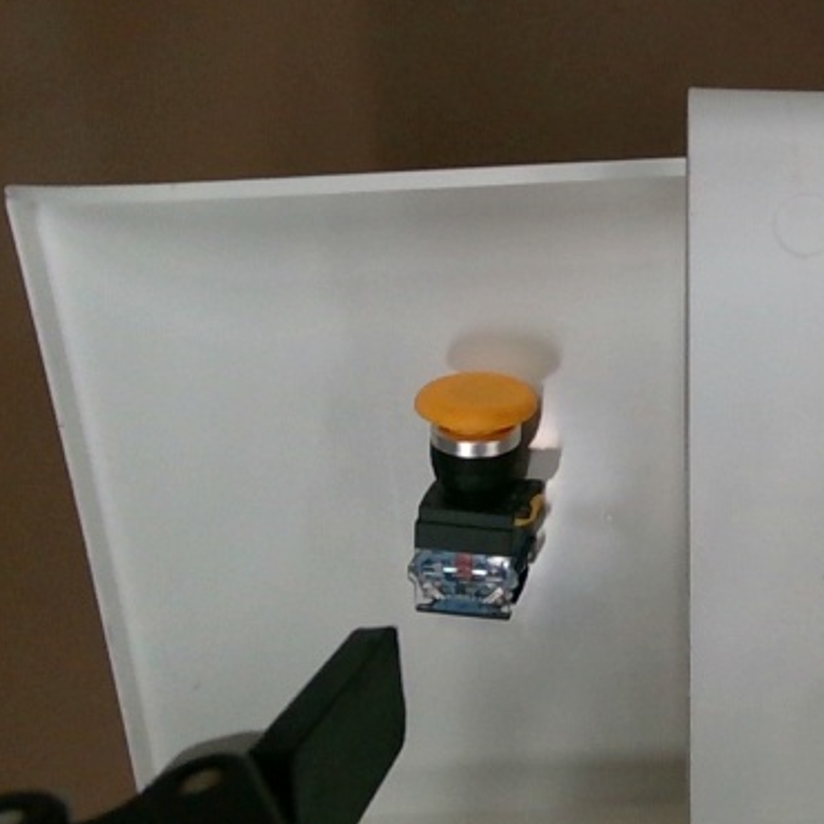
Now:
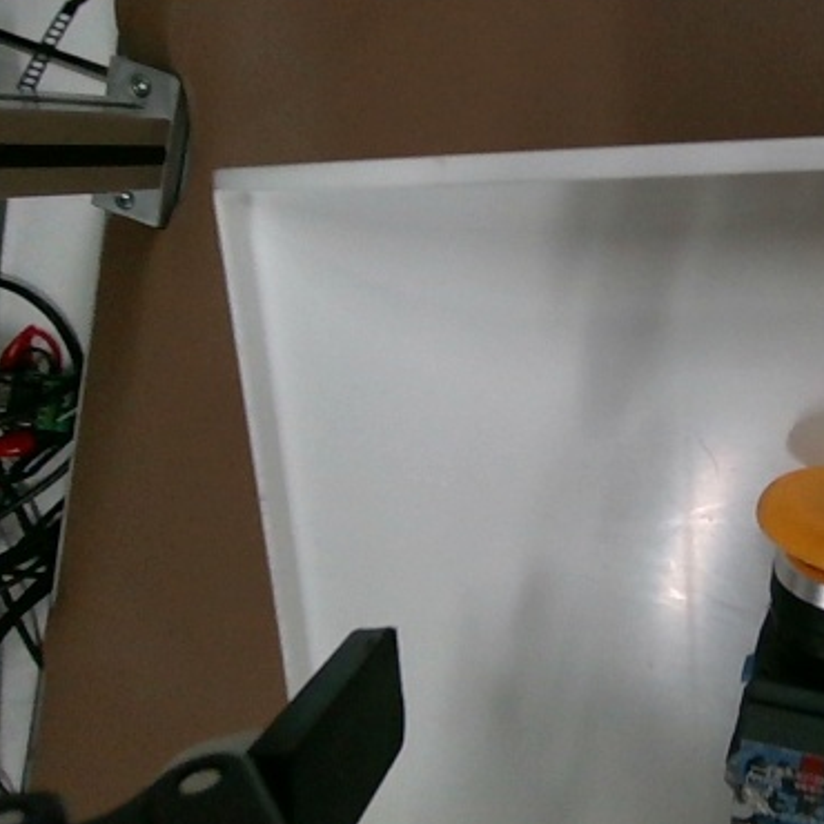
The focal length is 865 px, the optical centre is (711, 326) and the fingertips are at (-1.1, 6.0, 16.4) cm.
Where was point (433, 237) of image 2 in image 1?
[192, 231]
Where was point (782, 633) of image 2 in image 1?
[438, 477]
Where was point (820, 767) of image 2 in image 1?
[468, 560]
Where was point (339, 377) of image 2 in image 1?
[120, 333]
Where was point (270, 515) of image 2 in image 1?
[68, 439]
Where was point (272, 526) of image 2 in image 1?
[71, 447]
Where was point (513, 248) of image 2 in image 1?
[256, 239]
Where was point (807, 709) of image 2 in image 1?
[457, 523]
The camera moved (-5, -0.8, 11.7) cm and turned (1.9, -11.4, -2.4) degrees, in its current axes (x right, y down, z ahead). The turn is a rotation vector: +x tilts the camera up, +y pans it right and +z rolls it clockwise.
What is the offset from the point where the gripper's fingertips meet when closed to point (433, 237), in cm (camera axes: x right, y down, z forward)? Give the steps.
In image 1: (192, 231)
Lens distortion: small, but the parallax is too slight for a reliable depth
Depth ~ 20.7 cm
Right of the camera = (x - centre x) * depth / focal length = (433 - 711) * 20.7 / 865 = -6.7 cm
Down from the camera = (y - centre y) * depth / focal length = (237 - 326) * 20.7 / 865 = -2.1 cm
Offset = (right, down, depth) - fingertips = (-6.7, -2.1, 20.7) - (-1.1, 6.0, 16.4) = (-5.6, -8.1, 4.3) cm
Would closing now pinch that exact spot? no
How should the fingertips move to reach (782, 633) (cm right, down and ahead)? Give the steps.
In image 1: (438, 477)
Lens distortion: small
With the camera's turn undone = (438, 477) rotated by (-1.9, 11.4, 2.4) degrees = (611, 492)
Disparity in x = 611 - 782 = -171 px
Pixels from centre = 611 - 711 = -100 px
Depth = (focal length * move right - pixels from centre * move ahead) / disparity = (865 * (-5) - (-100) * 11.7) / (-171) = (-4325 - (-1170)) / (-171) = -3155 / (-171) = 18.5 cm
Right of the camera = (x - centre x) * depth / focal length = (782 - 711) * 18.5 / 865 = 1.5 cm
Down from the camera = (y - centre y) * depth / focal length = (633 - 326) * 18.5 / 865 = 6.6 cm
Offset = (right, down, depth) - fingertips = (1.5, 6.6, 18.5) - (-1.1, 6.0, 16.4) = (2.6, 0.6, 2.1) cm
Would closing now pinch that exact spot? no
